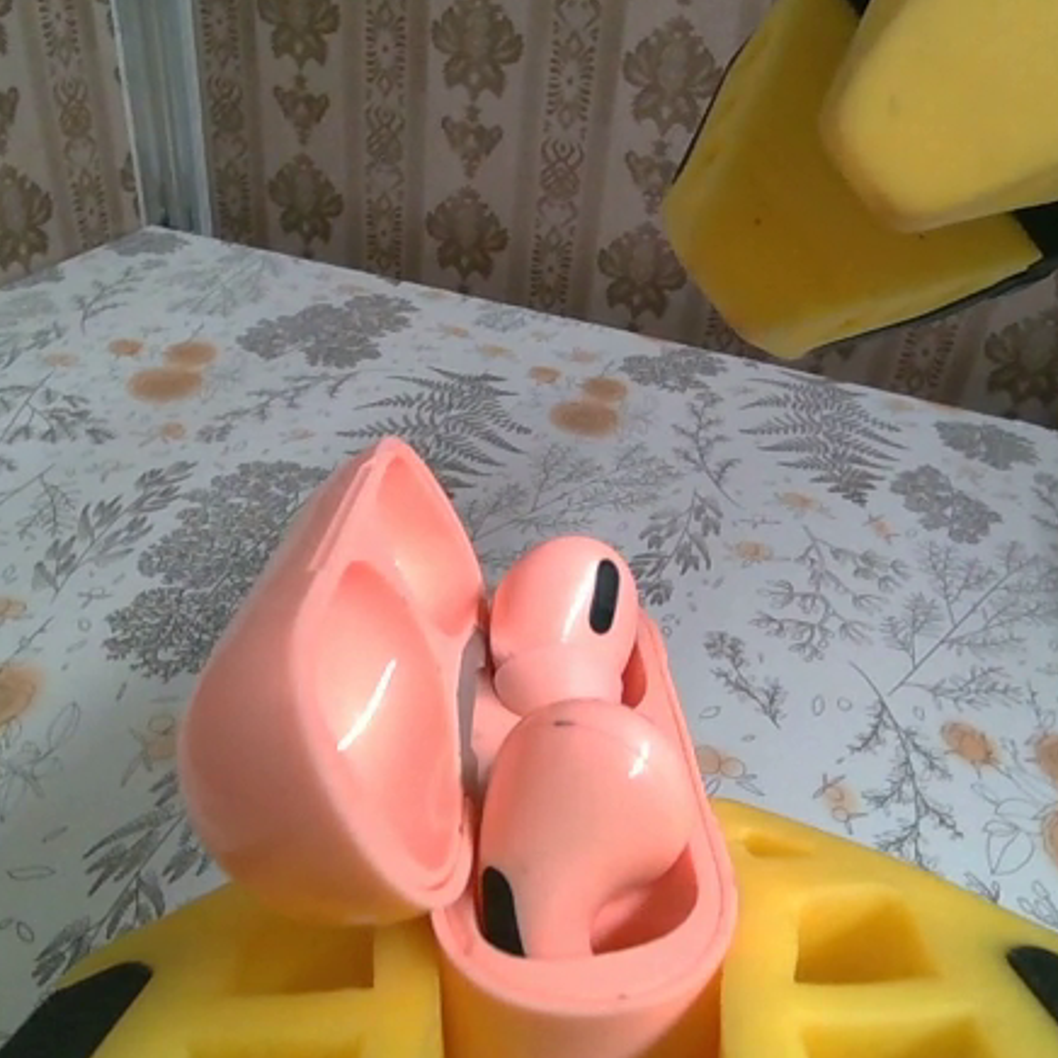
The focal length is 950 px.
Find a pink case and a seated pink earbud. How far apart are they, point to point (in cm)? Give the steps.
Pink case: at (321, 743), depth ~ 5.2 cm
Seated pink earbud: at (590, 806), depth ~ 6.2 cm
Offset across the image ~ 1.7 cm
Depth offset = 6.2 - 5.2 = 1.0 cm
Straight-line distance = sqrt(offset across the image**2 + depth offset**2) = sqrt(1.7**2 + 1.0**2) = 2.0 cm
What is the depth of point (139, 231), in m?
0.725
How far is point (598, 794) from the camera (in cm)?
6.2
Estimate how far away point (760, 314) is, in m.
0.121
